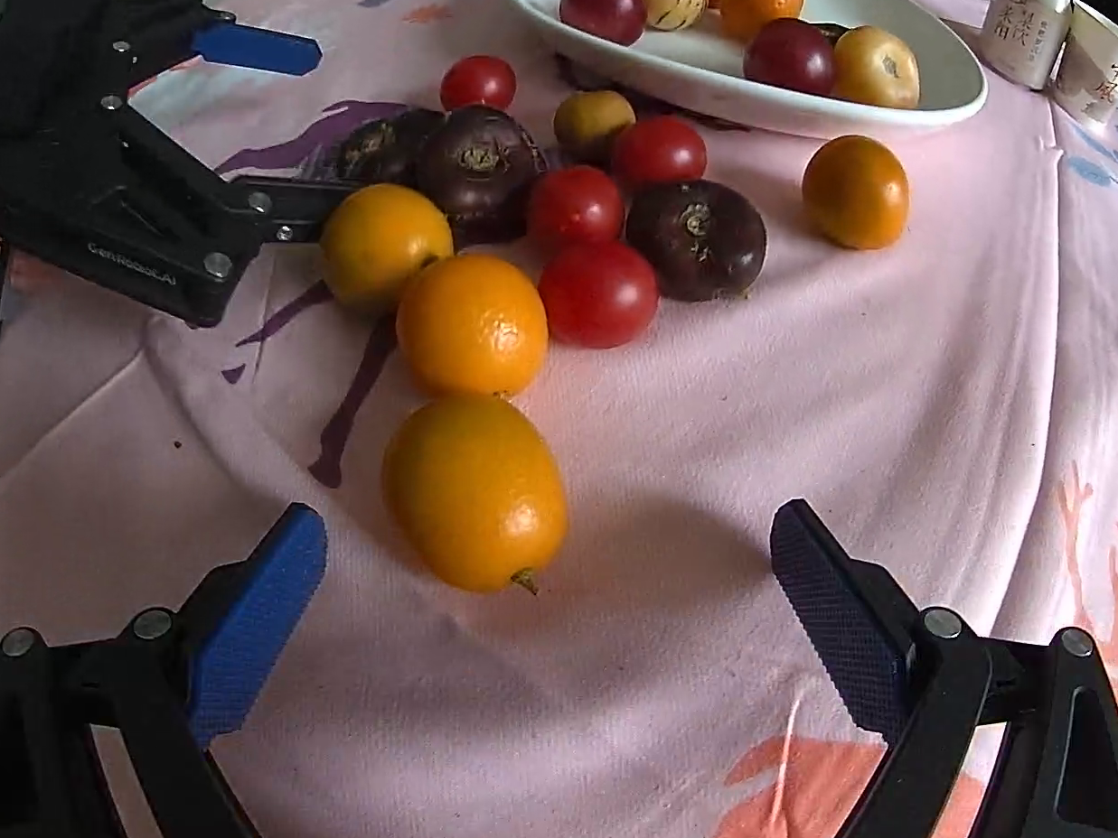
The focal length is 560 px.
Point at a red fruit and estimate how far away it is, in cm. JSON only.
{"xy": [599, 287], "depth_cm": 13.5}
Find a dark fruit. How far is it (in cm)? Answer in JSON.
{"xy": [705, 242], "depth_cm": 14.7}
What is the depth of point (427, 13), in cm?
28.8
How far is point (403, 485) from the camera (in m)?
0.100
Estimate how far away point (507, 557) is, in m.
0.097
